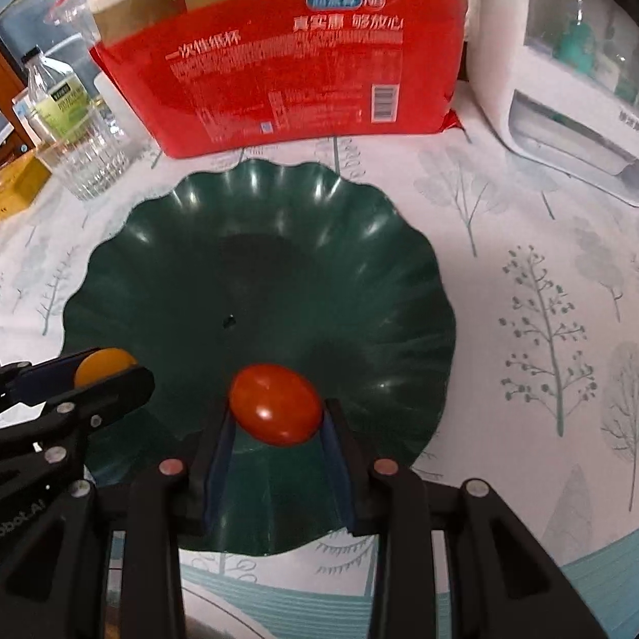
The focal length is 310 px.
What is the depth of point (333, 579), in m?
0.121
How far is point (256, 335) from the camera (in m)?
0.173
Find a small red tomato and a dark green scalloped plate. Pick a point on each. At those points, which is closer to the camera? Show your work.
Small red tomato: pixel (274, 402), depth ~ 10.5 cm
Dark green scalloped plate: pixel (300, 268), depth ~ 18.3 cm
Depths: 10.5 < 18.3
Answer: small red tomato
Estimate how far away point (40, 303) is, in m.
0.237
